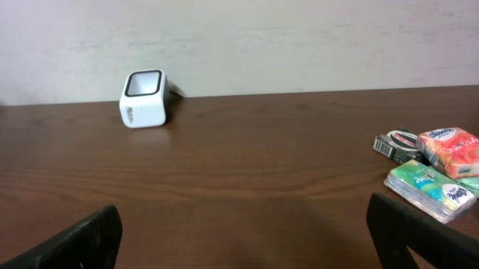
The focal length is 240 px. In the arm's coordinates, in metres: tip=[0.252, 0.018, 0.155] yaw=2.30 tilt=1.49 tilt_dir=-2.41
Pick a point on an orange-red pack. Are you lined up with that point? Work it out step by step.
Orange-red pack: at (447, 145)
Going straight down, the gripper lands: below the image
Error right in the image ≈ 0.262 m
Error up in the image ≈ 0.195 m
Image right, in the arm's axes = (cos(yaw), sin(yaw)) = (cos(2.30), sin(2.30)) = (-0.666, 0.746)
Image up, in the arm's axes = (-sin(yaw), cos(yaw)) = (-0.746, -0.666)
Move = error right · image right + error up · image up = 0.262 · (-0.666, 0.746) + 0.195 · (-0.746, -0.666) = (-0.320, 0.066) m
Goal = tip + move = (0.252, 0.018) + (-0.320, 0.066) = (-0.068, 0.084) m
Distance to move = √((-0.320)² + 0.066²) = 0.327 m
Lined up (within 0.02 m)? 0.327 ≥ 0.02, so no
